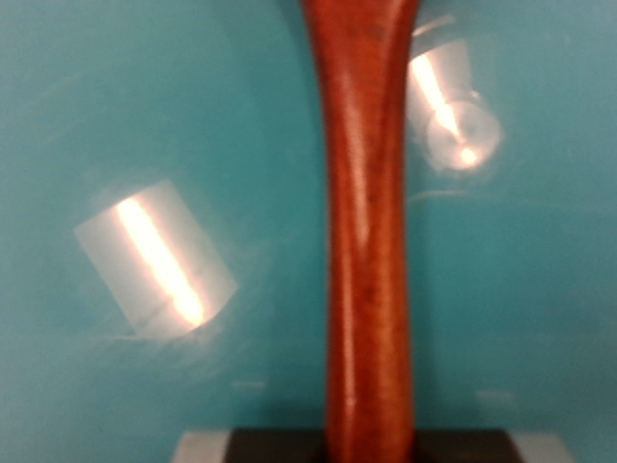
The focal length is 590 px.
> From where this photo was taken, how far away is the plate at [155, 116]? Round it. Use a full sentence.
From the look of it, the plate at [155, 116] is 7 cm from the camera.
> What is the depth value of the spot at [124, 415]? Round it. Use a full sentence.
The spot at [124, 415] appears at a camera distance of 8 cm.
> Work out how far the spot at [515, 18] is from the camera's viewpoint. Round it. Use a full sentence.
The camera's distance to the spot at [515, 18] comes out to 8 cm.
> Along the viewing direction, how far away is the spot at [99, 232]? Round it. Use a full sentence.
From the lens, the spot at [99, 232] is about 8 cm away.
